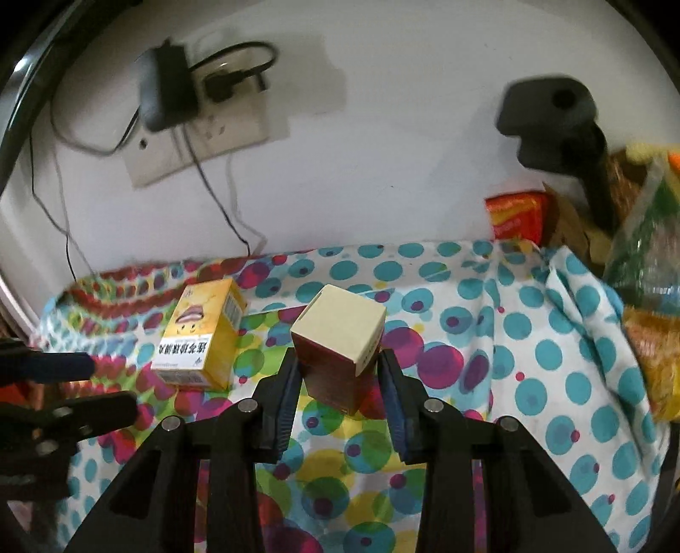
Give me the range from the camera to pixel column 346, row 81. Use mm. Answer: About 152 millimeters.
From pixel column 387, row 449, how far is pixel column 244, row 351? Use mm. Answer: I get 119 millimeters.
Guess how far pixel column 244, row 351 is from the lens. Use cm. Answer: Looks like 17.9 centimeters.
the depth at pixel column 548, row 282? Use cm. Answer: Close to 15.3 centimeters.
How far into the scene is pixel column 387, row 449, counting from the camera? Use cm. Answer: It's 11.5 centimeters away.
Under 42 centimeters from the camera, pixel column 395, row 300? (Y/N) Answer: Y
